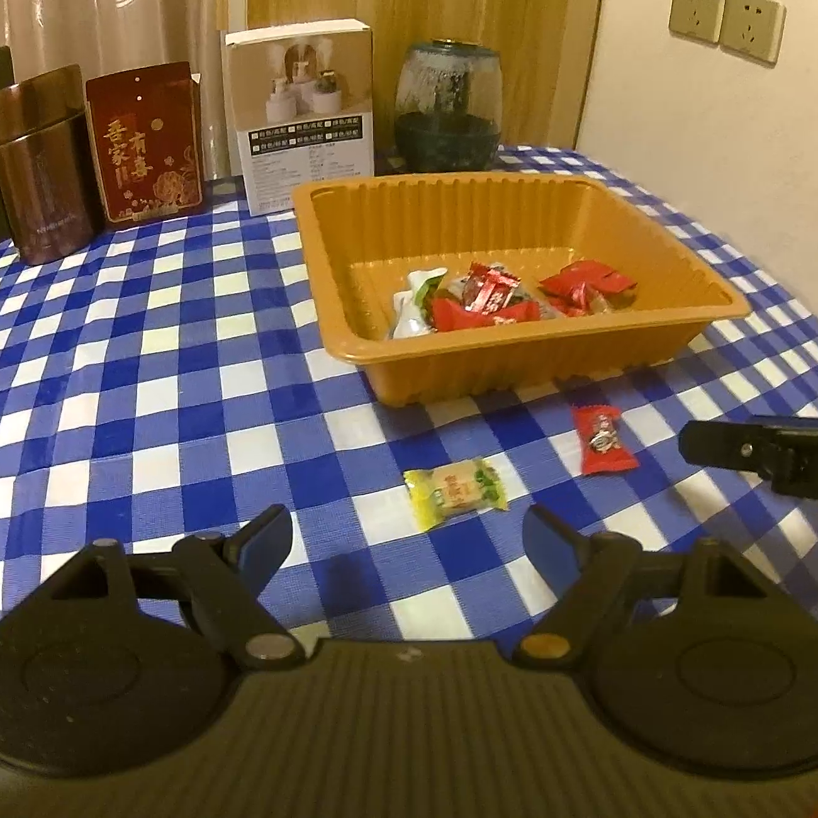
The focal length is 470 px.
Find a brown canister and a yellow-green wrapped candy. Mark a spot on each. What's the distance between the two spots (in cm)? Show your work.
Brown canister: pixel (41, 189), depth ~ 30.9 cm
Yellow-green wrapped candy: pixel (457, 493), depth ~ 21.2 cm
Difference in the image plane ~ 44.2 cm
Depth difference = 30.9 - 21.2 = 9.7 cm
Total distance = sqrt(difference in the image plane**2 + depth difference**2) = sqrt(44.2**2 + 9.7**2) = 45.3 cm
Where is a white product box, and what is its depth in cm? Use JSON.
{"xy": [308, 114], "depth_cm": 37.0}
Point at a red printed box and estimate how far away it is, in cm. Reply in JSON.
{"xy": [148, 148], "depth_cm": 35.4}
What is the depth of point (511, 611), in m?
0.180
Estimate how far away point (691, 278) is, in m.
0.283
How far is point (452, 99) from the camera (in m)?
0.424
